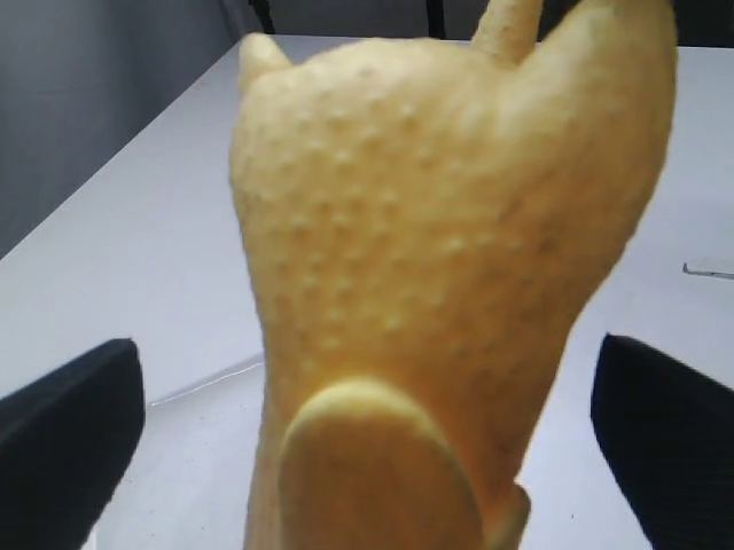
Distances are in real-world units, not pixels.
### Distance of the point at (240, 426) relative to the point at (447, 268)?
14.0 inches.

### Say how far the point at (179, 92) is from the point at (647, 154).
33.6 inches.

### What's the 3D distance the point at (676, 473) to the point at (44, 228)?
24.9 inches.

### Can you tell how far the point at (676, 473) is from the camera?
3.7 inches.

### Say whether the point at (240, 426) is located less than 9 inches from the camera that shot this.
No.

### For the point at (647, 154) and the point at (44, 228), whose distance to the camera is larger?
The point at (44, 228).

